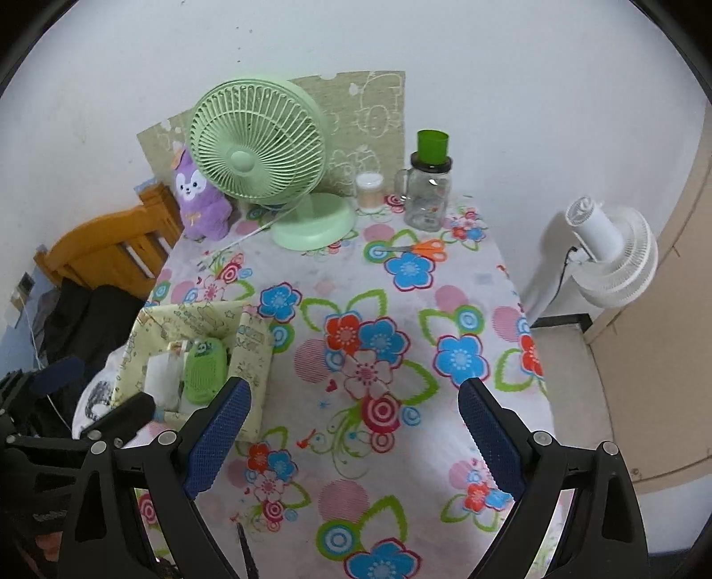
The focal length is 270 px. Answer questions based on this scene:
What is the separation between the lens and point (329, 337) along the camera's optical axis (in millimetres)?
383

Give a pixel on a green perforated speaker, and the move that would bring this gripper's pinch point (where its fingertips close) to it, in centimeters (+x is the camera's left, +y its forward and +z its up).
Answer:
[205,370], offset (19.5, 18.5, -4.9)

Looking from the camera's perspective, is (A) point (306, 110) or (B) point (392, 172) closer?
(A) point (306, 110)

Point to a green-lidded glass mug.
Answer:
(427, 187)

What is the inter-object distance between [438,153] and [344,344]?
1.079 ft

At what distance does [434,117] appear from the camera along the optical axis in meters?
0.434

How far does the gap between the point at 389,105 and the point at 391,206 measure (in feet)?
0.716

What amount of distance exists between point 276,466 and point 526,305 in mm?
1046

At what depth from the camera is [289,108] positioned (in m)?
0.256

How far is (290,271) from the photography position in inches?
18.35

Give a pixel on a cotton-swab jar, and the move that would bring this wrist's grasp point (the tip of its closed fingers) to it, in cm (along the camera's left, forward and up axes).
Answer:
[370,192], offset (-3.1, 37.2, 25.5)

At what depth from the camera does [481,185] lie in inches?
21.93

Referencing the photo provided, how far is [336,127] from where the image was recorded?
0.460m

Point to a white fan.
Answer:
(610, 250)

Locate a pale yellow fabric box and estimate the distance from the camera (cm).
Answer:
(254, 356), 30.9 cm

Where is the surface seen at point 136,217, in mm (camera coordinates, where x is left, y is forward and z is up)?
(576, 531, 233)

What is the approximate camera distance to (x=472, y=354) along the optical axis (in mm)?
350

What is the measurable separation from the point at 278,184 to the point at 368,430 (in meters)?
0.342

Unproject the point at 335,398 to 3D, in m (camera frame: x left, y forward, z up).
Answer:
(0.023, 0.333, -0.118)

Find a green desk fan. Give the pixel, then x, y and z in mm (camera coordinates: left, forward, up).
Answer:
(258, 143), at (117, 280, 198)

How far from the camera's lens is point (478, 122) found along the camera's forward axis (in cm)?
42.9

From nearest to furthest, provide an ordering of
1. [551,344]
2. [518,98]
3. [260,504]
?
[260,504] → [518,98] → [551,344]

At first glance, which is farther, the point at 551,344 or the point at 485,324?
the point at 551,344
